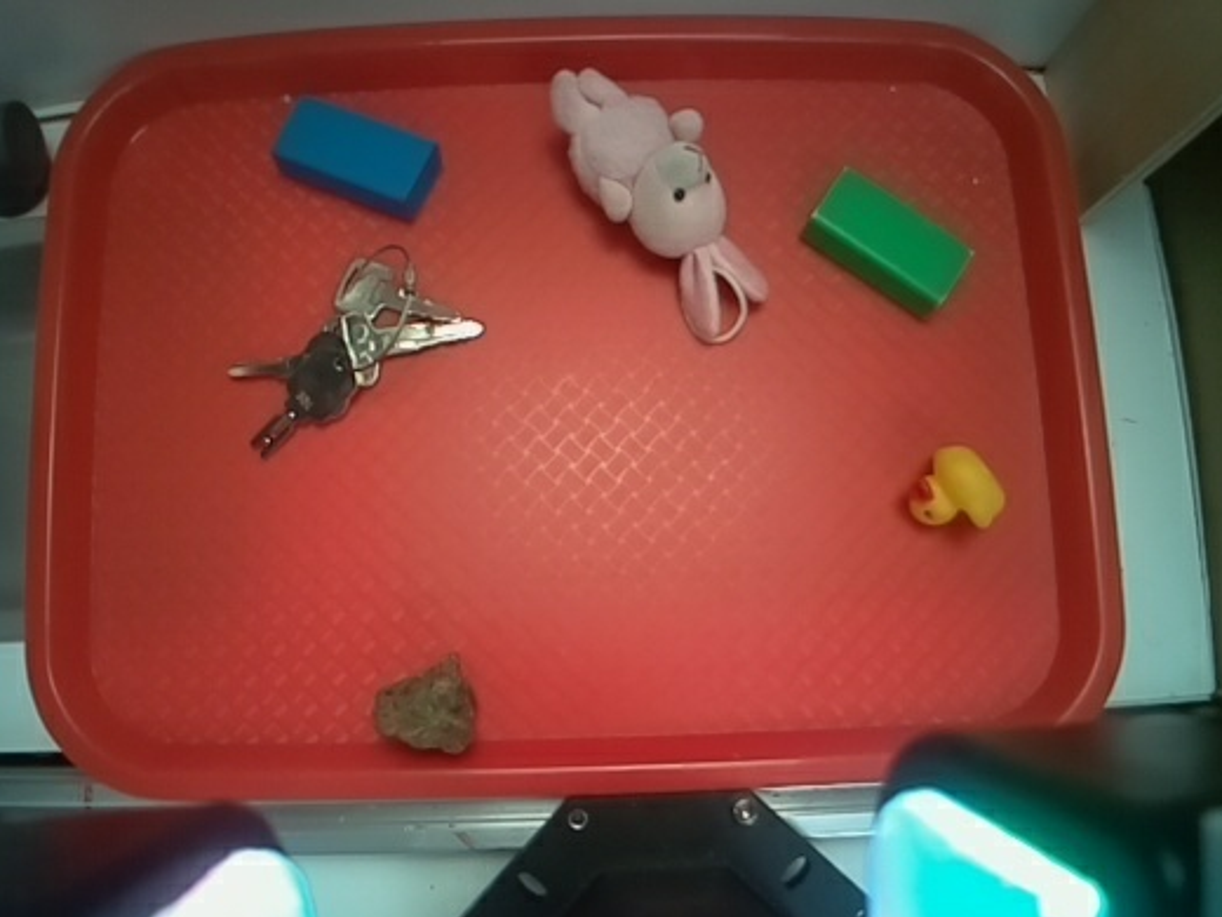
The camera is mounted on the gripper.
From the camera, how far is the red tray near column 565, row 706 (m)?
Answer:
0.296 meters
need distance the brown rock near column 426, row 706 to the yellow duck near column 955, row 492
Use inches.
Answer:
8.5 inches
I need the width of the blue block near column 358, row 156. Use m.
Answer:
0.034 meters
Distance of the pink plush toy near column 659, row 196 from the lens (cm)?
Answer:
28.9 centimeters
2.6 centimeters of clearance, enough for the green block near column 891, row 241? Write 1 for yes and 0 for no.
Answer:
0
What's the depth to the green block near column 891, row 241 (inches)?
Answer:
11.8 inches
